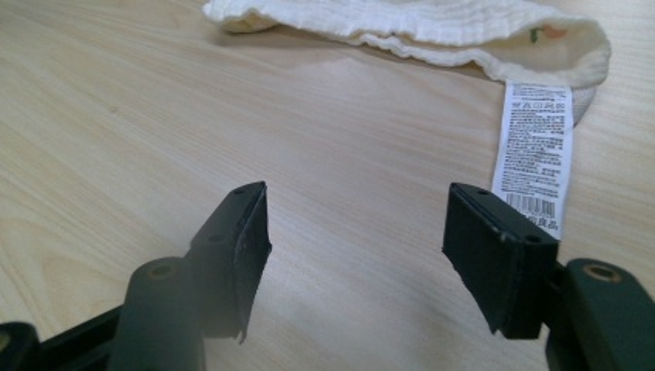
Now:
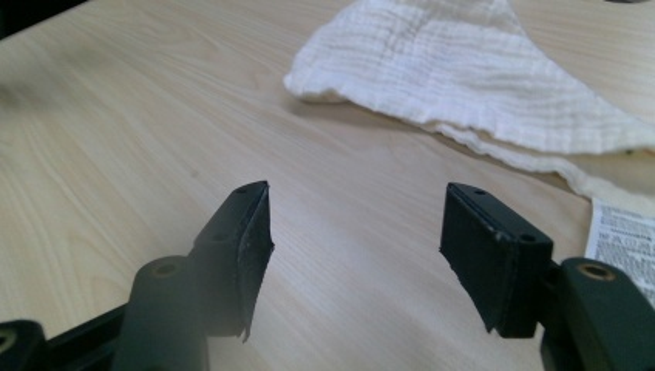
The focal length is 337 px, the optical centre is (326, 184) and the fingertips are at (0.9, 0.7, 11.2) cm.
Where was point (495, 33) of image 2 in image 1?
out of view
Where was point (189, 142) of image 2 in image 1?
[106, 83]
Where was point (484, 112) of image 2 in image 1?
[405, 19]
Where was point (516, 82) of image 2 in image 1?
out of view
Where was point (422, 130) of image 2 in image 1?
[348, 44]
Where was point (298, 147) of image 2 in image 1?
[225, 73]
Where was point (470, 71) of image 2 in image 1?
out of view
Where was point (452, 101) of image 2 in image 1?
[374, 14]
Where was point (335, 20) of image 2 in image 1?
out of view
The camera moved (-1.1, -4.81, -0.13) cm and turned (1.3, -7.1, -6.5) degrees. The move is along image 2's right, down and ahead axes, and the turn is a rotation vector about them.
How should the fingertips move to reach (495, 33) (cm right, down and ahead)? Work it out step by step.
Match in image 1: out of view, so can't triangulate
Depth by eye ≈ 23.9 cm
Right of the camera ≈ 12.1 cm
Down from the camera ≈ -10.9 cm
Offset = (right, down, depth) - fingertips = (12.1, -10.9, 23.9) - (0.9, 0.7, 11.2) = (11.2, -11.6, 12.7) cm
Between the fingers? no
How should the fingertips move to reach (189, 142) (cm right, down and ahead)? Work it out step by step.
Match in image 1: (106, 83)
Lens distortion: small
Corrected for the turn = (106, 83) rotated by (-1.3, 7.1, 6.5) degrees = (174, 77)
Parallax in y = 77 - 142 = -65 px
Pixels from centre = 77 - 184 = -107 px
Depth = (focal length × move down - pixels from centre × move ahead) / parallax = (337 × (-4.81) - (-107) × (-0.13)) / (-65) = (-1620.97 - 13.91) / (-65) = -1634.88 / (-65) = 25.2 cm
Right of the camera = (x - centre x) × depth / focal length = (189 - 326) × 25.2 / 337 = -10.2 cm
Down from the camera = (y - centre y) × depth / focal length = (142 - 184) × 25.2 / 337 = -3.1 cm
Offset = (right, down, depth) - fingertips = (-10.2, -3.1, 25.2) - (0.9, 0.7, 11.2) = (-11.1, -3.8, 14.0) cm
Between the fingers? no
